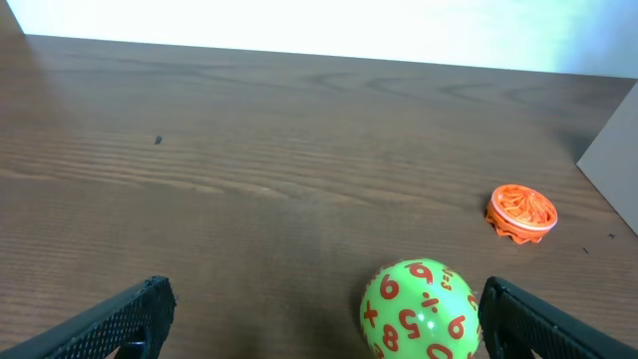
Along the gripper's pointing direction, the green ball at (419, 317) lies ahead of the fingertips by 40 millimetres.
Measured left/right from the fingertips, the green ball at (419, 317) sits 48 millimetres right.
To aim directly at the green ball at (419, 317), the end effector must shift, in its own camera frame, down.
